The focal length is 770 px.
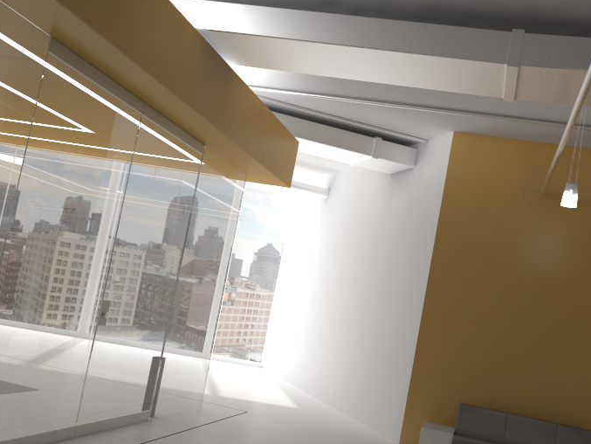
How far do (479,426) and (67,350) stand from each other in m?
5.66

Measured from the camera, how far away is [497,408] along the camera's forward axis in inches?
413

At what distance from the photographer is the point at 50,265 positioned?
6454 millimetres

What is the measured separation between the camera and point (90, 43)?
19.5ft

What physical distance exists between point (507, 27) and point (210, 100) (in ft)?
9.75

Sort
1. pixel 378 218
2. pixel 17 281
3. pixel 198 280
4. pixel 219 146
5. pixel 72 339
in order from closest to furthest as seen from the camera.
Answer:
pixel 17 281, pixel 72 339, pixel 219 146, pixel 198 280, pixel 378 218

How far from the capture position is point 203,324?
33.4ft

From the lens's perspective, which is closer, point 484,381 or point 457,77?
point 457,77

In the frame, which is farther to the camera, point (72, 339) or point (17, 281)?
point (72, 339)

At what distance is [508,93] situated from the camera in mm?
7455

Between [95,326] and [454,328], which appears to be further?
[454,328]

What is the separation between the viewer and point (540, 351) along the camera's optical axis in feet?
34.4

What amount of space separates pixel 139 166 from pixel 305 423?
16.5ft

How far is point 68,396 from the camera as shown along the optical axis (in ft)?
23.2

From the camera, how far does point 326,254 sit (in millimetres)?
15575

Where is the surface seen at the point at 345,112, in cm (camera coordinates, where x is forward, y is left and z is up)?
(1130, -72, 159)

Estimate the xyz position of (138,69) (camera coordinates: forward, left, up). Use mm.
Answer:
(6444, 1304, 1263)

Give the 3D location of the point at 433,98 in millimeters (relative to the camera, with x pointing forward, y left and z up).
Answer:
(9811, -1743, 1560)

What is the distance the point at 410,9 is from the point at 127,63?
8.79 ft

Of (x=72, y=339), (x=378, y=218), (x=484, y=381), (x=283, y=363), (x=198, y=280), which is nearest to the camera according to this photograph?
(x=72, y=339)

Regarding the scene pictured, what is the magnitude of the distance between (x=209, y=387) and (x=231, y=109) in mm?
6000

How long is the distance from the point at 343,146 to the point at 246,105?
10.6ft

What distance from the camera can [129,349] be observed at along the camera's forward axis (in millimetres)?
8167
